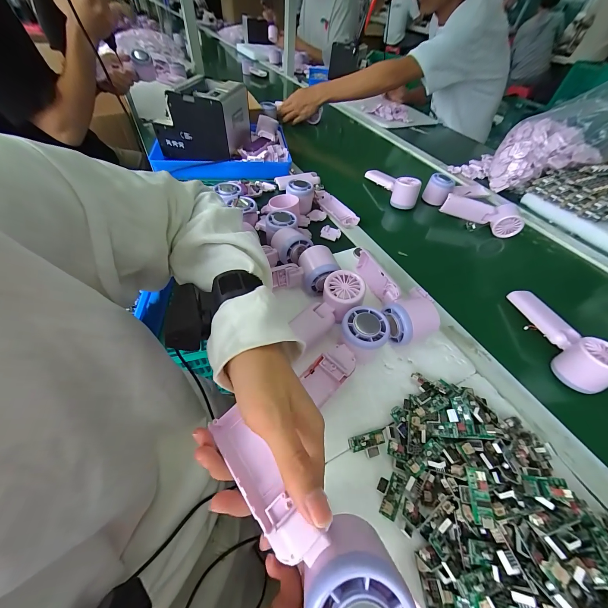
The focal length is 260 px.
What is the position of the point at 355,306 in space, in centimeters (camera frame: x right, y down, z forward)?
(6.3, 0.3, 31.6)

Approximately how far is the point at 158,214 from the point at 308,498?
0.25m

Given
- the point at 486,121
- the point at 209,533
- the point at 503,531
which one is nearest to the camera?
the point at 503,531

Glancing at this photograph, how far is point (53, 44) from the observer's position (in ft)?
3.91

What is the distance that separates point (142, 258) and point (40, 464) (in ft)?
0.55

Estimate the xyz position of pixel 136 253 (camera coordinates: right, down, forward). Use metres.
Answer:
(-0.153, -0.046, 0.234)

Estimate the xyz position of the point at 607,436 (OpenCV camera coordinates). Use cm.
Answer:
(72.0, 31.4, 60.8)

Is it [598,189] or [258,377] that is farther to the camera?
[598,189]

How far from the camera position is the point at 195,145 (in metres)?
0.58

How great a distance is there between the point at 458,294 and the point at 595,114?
0.48m

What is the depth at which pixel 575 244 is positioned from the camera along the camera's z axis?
54.7 cm

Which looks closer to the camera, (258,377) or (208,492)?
(258,377)

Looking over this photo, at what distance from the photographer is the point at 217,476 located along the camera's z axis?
0.600 feet

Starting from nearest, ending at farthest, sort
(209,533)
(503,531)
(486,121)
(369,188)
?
(503,531) → (209,533) → (369,188) → (486,121)

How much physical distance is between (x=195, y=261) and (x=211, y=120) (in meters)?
0.43

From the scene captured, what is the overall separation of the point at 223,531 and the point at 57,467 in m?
0.25

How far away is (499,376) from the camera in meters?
0.34

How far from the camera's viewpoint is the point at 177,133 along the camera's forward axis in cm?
55.8

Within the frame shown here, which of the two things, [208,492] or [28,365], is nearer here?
[28,365]

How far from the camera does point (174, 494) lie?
292 millimetres

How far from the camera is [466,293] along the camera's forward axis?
2.682ft

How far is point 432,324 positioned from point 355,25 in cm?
187.6

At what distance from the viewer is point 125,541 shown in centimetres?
24.7
